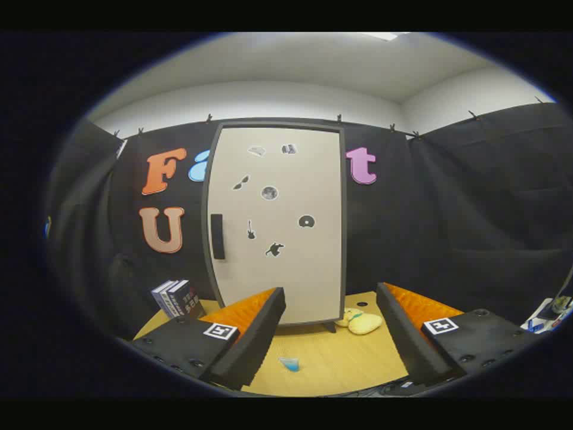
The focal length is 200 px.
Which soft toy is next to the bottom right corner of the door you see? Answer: A yellow plush toy is next to the bottom right corner of the door.
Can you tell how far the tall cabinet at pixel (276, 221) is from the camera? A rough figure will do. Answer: That's 577 millimeters.
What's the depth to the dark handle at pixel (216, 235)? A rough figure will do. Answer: I'd say 536 millimeters.
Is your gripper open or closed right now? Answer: My gripper is open, with its two fingers spread apart.
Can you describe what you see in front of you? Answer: I see a pale cabinet-like door with a dark frame and stickers on a wooden surface, with books, a yellow plush toy, black curtains and colorful letters around it, and my gripper's fingers in the foreground.
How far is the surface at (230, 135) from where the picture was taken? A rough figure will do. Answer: I'd estimate 588 millimeters.
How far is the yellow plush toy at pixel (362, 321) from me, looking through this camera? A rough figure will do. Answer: It's roughly 610 millimeters from the lens.
